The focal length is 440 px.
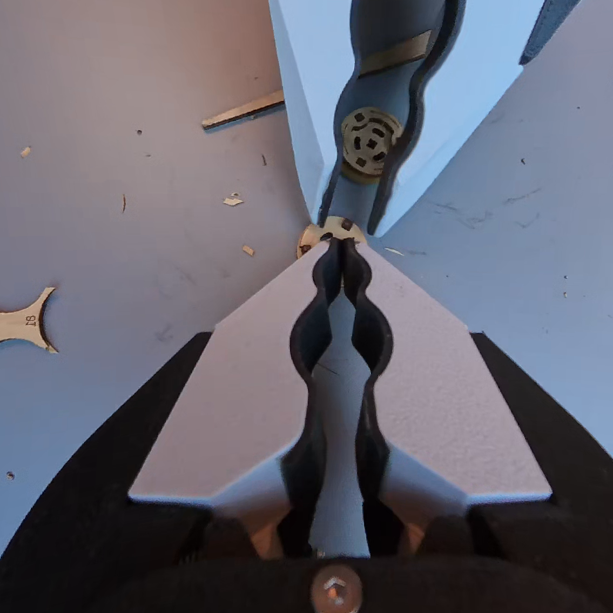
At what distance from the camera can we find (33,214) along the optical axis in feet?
0.49

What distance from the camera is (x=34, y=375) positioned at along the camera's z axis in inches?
5.75

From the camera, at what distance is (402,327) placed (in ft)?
0.32

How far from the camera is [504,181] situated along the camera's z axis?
16.5 cm

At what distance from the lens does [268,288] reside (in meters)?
0.11

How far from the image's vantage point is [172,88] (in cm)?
15.9

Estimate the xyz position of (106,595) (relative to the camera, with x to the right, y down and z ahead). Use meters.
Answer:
(-0.024, 0.035, 0.058)

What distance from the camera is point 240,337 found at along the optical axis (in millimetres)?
98

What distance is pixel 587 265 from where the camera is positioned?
0.16m

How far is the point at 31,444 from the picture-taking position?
0.14 metres
